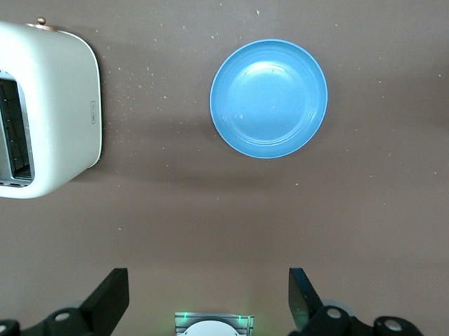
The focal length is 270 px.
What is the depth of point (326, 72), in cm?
46.6
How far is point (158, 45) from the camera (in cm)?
44.9
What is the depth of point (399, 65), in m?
0.462
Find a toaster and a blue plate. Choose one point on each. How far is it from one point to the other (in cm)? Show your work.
Toaster: at (50, 94), depth ~ 33.4 cm
Blue plate: at (269, 92), depth ~ 47.1 cm
Gap in the image plane ~ 29.4 cm
Depth gap = 47.1 - 33.4 = 13.7 cm
Straight-line distance = sqrt(gap in the image plane**2 + depth gap**2) = sqrt(29.4**2 + 13.7**2) = 32.4 cm
